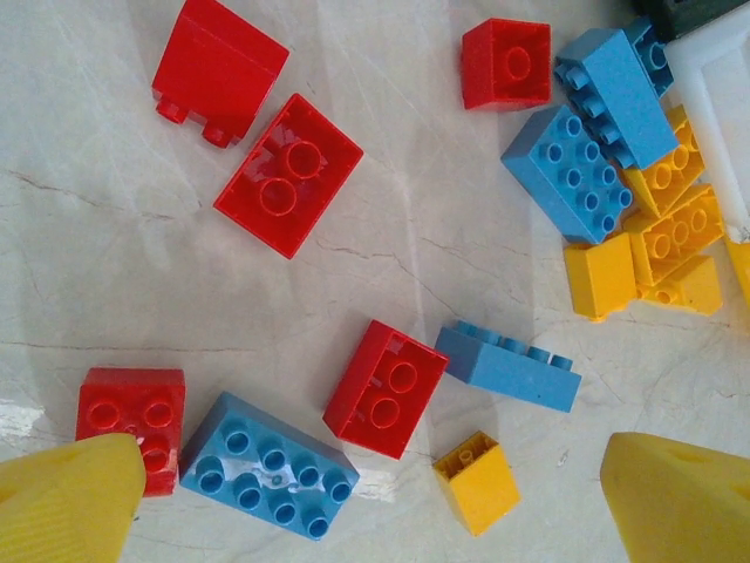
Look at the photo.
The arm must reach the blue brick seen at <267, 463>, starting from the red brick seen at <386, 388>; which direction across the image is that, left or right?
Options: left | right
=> left
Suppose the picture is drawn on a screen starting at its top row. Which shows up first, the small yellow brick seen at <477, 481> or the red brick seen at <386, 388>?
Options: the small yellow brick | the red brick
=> the red brick
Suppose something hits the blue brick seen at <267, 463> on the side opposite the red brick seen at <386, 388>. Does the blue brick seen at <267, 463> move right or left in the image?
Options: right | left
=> right
